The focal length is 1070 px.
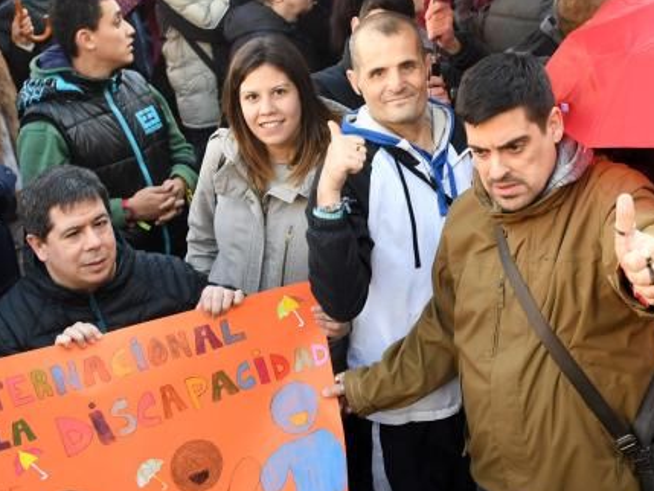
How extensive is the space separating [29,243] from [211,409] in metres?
0.70

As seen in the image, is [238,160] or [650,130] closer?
[650,130]

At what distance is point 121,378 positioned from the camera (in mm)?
3028

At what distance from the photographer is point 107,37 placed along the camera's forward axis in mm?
4021

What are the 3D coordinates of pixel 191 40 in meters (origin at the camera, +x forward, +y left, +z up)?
(5.43, 0.67, 1.03)

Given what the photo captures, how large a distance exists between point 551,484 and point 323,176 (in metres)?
0.97

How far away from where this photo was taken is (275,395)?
3.12 meters

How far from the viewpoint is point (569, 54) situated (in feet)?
9.36

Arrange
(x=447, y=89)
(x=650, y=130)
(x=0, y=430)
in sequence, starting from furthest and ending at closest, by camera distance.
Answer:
(x=447, y=89) > (x=0, y=430) > (x=650, y=130)

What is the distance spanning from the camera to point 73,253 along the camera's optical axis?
3040 millimetres

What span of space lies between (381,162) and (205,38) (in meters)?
2.59

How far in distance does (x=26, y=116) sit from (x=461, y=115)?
2053mm

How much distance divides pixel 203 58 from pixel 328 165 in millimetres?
2781

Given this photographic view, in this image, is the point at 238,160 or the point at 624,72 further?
the point at 238,160

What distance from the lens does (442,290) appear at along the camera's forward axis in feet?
9.31

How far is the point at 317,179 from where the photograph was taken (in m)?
3.08

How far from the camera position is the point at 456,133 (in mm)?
3153

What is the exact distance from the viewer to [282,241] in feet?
11.1

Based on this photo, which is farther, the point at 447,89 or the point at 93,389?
the point at 447,89

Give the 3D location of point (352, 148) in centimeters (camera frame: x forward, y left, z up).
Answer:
(278, -7, 25)

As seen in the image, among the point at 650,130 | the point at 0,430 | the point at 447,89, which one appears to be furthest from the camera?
the point at 447,89

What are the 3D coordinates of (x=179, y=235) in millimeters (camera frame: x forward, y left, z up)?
(4484, 601, 43)

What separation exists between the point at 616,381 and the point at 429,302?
65 cm
